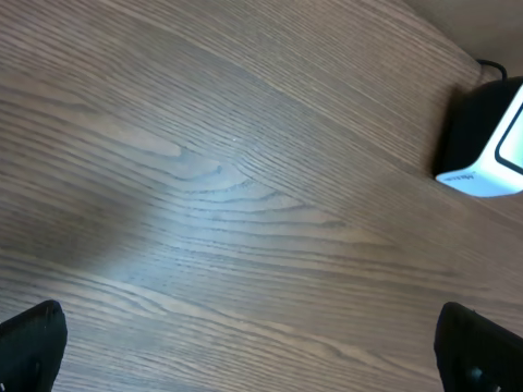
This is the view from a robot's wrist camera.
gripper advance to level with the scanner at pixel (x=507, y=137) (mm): 274
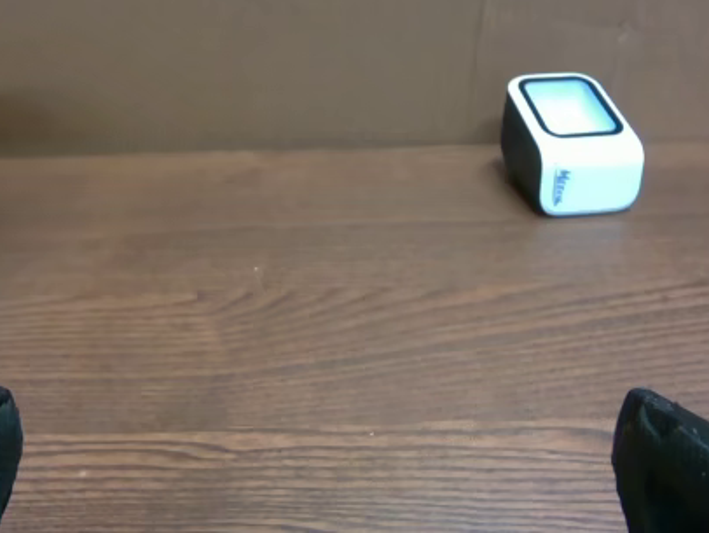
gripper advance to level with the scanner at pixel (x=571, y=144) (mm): 371
